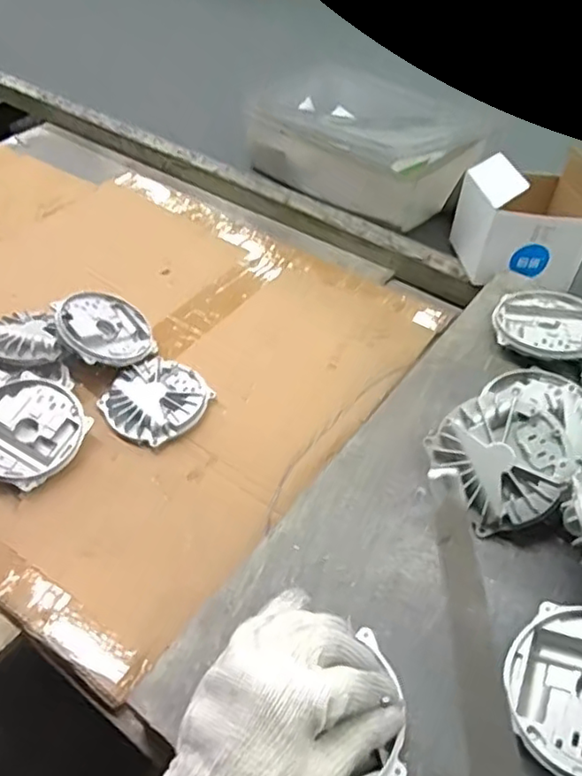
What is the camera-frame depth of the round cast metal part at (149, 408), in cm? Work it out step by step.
Opposite edges: (183, 365), (126, 440)
True size across the line of sight ~ 10.4 cm
Size in the image = sqrt((183 - 126)**2 + (440 - 365)**2) = 94 px
Focal length ~ 620 px
Distance = focal length * true size / size in the image = 620 * 10.4 / 94 = 68.6 cm
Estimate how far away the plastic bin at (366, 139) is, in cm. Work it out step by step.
Opposite edges: (253, 100), (460, 180)
True size across the line of sight ~ 34.4 cm
Size in the image = sqrt((460 - 253)**2 + (180 - 100)**2) = 222 px
Distance = focal length * true size / size in the image = 620 * 34.4 / 222 = 96.1 cm
